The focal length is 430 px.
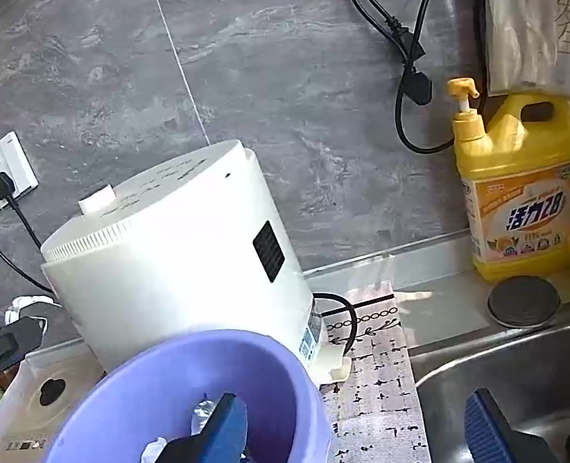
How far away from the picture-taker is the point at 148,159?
0.51 metres

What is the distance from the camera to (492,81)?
15.15 inches

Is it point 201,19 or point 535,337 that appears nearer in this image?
point 535,337

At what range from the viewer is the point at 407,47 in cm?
41.5

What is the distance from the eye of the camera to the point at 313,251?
54.5cm

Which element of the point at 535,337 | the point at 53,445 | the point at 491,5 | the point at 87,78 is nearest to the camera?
the point at 53,445

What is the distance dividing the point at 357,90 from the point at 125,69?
276 mm

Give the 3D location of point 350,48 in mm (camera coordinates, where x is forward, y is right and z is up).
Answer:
(438, 65, 205)

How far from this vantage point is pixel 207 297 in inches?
12.28

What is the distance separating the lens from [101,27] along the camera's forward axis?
44.5cm

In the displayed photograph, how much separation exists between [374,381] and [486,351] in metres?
0.12

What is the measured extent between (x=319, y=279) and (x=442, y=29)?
1.132 feet

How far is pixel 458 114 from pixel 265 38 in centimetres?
22.4

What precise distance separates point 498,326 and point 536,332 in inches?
1.65

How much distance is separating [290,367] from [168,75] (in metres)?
0.38

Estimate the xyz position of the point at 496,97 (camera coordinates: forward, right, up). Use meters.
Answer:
(0.402, 0.220, 0.151)

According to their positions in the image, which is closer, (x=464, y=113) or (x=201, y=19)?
(x=464, y=113)

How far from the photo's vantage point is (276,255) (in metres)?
0.38

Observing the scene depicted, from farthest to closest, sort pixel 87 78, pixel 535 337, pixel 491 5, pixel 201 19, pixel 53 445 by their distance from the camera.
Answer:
pixel 87 78 → pixel 201 19 → pixel 535 337 → pixel 491 5 → pixel 53 445

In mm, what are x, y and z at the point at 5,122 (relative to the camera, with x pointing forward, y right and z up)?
(498, -402, 165)

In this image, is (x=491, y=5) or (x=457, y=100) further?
(x=457, y=100)

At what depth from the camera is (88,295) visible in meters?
0.31

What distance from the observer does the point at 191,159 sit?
41.7 centimetres
